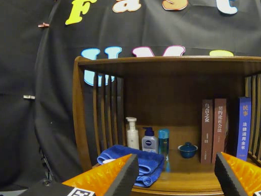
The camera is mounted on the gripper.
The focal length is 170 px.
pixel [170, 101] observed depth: 72.1 cm
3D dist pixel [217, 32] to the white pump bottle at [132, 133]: 88.1 cm
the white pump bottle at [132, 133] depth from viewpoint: 66.6 cm
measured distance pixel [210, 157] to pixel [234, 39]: 86.2 cm
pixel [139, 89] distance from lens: 76.1 cm
